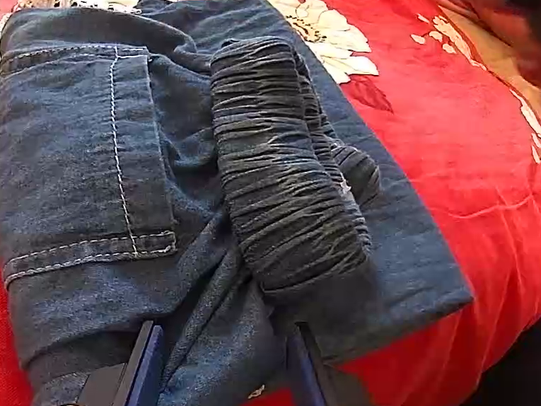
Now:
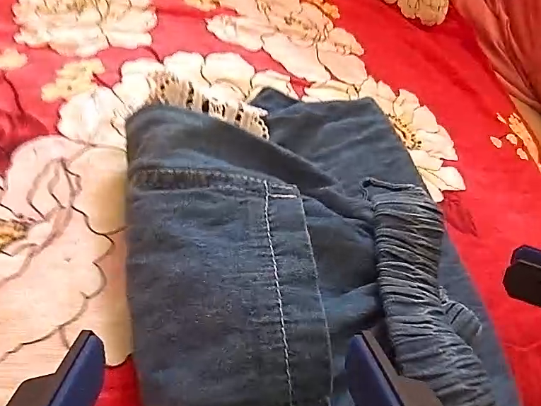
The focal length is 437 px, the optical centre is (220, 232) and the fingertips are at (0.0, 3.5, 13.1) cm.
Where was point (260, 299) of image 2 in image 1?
[95, 133]
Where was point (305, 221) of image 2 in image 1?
[146, 70]
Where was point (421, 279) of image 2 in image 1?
[262, 110]
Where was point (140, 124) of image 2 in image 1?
[8, 29]
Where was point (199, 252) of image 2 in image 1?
[47, 109]
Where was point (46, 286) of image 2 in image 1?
out of view
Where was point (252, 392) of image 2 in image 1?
[87, 217]
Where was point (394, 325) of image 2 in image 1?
[227, 163]
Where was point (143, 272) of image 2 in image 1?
[0, 140]
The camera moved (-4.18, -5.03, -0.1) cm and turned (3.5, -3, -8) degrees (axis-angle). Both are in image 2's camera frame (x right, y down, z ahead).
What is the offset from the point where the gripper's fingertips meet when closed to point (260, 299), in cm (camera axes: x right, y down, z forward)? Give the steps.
Same point in image 1: (95, 133)
Lens distortion: small
With the camera's turn undone = (95, 133) rotated by (-3.5, 3, 8) degrees = (133, 147)
Disparity in y = 147 − 299 = -152 px
Pixels from centre = 147 − 232 = -85 px
Depth = (focal length × move down − pixels from centre × move ahead) ÷ disparity = (437 × (-5.03) − (-85) × (-0.1)) ÷ (-152) = (-2198.11 − 8.5) ÷ (-152) = -2206.61 ÷ (-152) = 14.5 cm
Right of the camera = (x − centre x) × depth ÷ focal length = (260 − 220) × 14.5 ÷ 437 = 1.3 cm
Down from the camera = (y − centre y) × depth ÷ focal length = (299 − 232) × 14.5 ÷ 437 = 2.2 cm
From the fingertips = (right, down, depth) − fingertips = (1.3, 2.2, 14.5) − (0.0, 3.5, 13.1) = (1.3, -1.3, 1.4) cm
Is that point where the fingertips would close? no
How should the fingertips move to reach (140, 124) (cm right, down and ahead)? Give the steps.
Same point in image 1: (8, 29)
Lens distortion: too large to triangulate
Depth by eye ≈ 18.3 cm
Right of the camera ≈ -3.5 cm
Down from the camera ≈ -4.7 cm
From the fingertips = (right, down, depth) − fingertips = (-3.5, -4.7, 18.3) − (0.0, 3.5, 13.1) = (-3.5, -8.2, 5.2) cm
Is that point where the fingertips would close? no
